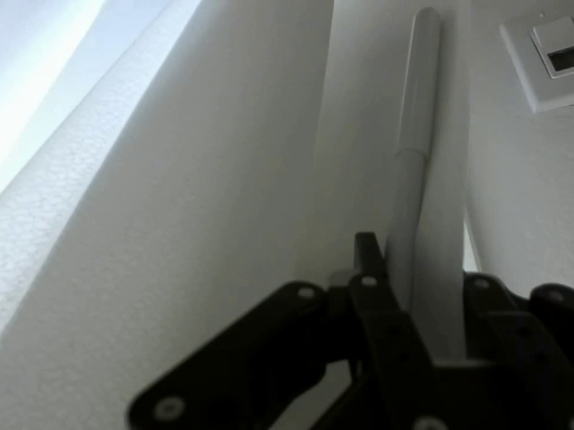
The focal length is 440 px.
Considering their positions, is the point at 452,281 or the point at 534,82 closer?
the point at 452,281

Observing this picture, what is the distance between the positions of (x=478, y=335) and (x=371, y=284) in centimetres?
3.2

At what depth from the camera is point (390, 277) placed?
0.144 m

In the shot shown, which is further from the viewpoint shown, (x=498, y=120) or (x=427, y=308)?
(x=498, y=120)

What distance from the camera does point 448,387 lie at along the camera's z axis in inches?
3.37

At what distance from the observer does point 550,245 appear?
27.9 cm

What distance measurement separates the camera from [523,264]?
0.280 m

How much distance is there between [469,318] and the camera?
112 millimetres

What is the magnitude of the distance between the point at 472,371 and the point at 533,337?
0.015m

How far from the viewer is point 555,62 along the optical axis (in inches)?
13.74

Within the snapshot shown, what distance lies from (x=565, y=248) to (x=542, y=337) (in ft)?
0.724

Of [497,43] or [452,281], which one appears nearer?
[452,281]

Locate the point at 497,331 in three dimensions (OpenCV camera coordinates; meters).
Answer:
(0.047, 0.026, 0.094)

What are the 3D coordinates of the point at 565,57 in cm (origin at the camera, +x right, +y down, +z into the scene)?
(23.0, -13.1, 34.7)

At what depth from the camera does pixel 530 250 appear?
28.3cm

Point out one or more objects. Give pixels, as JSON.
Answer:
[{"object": "pale rod", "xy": [418, 89]}]

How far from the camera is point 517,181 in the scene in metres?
0.312
